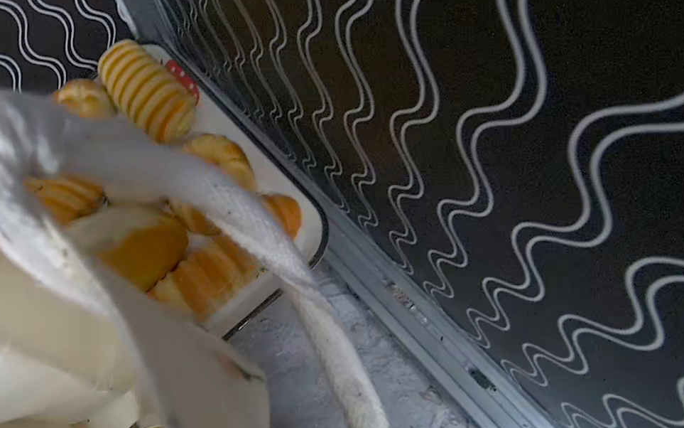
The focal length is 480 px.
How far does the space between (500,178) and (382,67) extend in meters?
0.075

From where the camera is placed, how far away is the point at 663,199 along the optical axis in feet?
0.603

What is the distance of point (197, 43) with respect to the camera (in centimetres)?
54.0

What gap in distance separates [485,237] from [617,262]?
0.077 m

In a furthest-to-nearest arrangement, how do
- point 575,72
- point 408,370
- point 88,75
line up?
point 88,75, point 408,370, point 575,72

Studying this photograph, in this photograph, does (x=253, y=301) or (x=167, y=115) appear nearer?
(x=253, y=301)

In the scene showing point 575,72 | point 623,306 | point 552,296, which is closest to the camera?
point 575,72

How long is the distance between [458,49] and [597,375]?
0.190 m

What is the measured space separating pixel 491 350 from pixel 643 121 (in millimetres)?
279

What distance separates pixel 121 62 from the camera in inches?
19.47

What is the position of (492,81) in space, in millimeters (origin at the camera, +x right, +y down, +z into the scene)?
(51, -45, 206)

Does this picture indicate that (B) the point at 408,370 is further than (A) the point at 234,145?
No

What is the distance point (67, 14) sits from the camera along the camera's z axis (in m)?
0.506

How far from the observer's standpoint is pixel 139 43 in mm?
550

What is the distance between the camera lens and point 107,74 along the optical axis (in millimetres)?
495

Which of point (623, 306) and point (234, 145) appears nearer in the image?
point (623, 306)

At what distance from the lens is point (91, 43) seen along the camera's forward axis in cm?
55.1

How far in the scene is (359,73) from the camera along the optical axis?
0.281m

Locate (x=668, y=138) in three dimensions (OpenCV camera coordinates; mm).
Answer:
(86, -18, 168)

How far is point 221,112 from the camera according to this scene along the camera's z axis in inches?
19.58

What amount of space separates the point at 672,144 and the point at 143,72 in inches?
18.02

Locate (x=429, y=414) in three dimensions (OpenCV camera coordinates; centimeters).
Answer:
(6.2, 14.5, 38.9)

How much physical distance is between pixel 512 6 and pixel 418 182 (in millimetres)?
144
